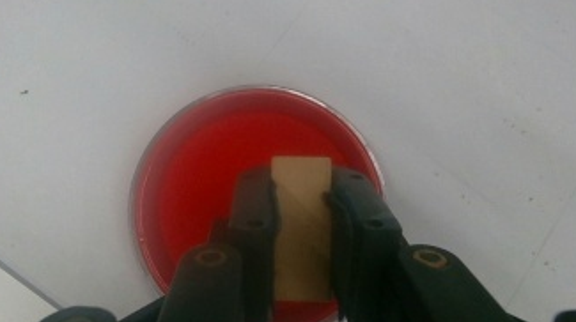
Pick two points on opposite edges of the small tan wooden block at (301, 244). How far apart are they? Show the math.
Actual span ≈ 3.4 cm
Endpoints: (301, 158), (301, 299)
Span in the image = 299 - 158 = 141 px
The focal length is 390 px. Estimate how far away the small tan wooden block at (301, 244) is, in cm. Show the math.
Distance = focal length × actual span / span in the image = 390 × 3.4 / 141 = 9.4 cm
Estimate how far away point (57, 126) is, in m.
0.13
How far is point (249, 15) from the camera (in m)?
0.14
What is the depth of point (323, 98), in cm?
13.9
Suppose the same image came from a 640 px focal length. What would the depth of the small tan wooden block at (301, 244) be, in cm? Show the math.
Distance = focal length × actual span / span in the image = 640 × 3.4 / 141 = 15.4 cm
